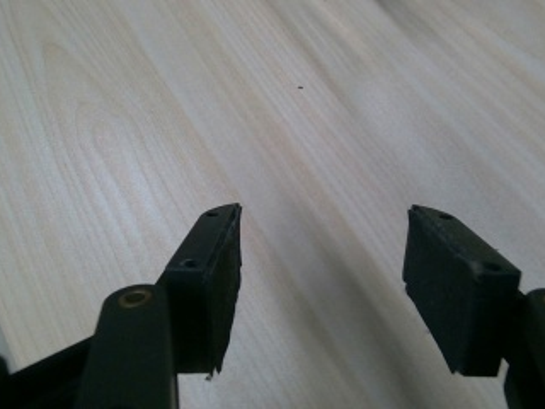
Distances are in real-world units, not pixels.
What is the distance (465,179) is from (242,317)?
9.5cm

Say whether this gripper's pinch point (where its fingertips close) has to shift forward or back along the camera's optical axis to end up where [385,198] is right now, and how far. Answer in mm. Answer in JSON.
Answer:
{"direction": "forward", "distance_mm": 23}

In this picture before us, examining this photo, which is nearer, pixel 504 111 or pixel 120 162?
pixel 504 111

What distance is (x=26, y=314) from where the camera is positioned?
14.8 centimetres

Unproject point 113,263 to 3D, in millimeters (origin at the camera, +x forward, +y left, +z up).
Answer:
(146, 62, -23)

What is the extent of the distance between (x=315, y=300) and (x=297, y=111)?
0.073 meters

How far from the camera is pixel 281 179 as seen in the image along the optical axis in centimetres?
14.3

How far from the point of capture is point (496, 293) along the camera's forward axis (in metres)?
0.064

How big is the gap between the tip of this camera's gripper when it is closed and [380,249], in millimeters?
34

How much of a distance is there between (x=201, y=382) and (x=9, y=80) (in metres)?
0.158

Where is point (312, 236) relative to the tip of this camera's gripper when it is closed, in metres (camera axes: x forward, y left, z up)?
(0.024, -0.001, -0.005)

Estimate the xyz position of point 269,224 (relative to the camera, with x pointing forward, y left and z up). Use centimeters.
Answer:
(14.0, 0.1, -0.7)

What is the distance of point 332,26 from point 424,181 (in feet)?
0.247

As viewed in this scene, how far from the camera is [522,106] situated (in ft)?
0.440

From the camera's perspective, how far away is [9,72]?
174mm

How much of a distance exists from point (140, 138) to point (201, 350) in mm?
109

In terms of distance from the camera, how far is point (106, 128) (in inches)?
6.28

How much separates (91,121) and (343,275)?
12.3cm

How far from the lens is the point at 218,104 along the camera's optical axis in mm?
154

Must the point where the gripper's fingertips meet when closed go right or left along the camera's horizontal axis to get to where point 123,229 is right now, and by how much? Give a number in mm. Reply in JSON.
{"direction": "left", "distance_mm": 72}

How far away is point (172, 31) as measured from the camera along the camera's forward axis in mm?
165

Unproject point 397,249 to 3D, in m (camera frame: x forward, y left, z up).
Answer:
(0.130, -0.045, -0.016)

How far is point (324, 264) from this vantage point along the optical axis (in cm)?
13.4

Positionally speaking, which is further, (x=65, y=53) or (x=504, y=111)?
(x=65, y=53)

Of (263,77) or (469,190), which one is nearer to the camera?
(469,190)
